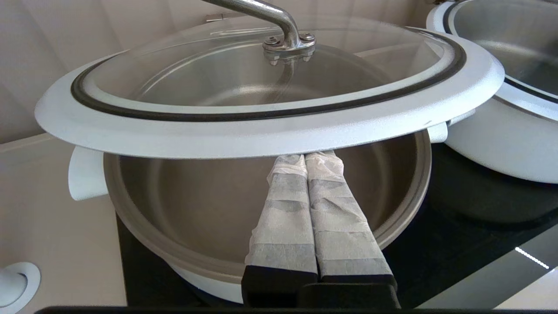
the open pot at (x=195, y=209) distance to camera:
325 millimetres
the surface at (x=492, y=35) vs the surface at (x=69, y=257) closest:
The surface at (x=69, y=257)
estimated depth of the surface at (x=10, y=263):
317 millimetres
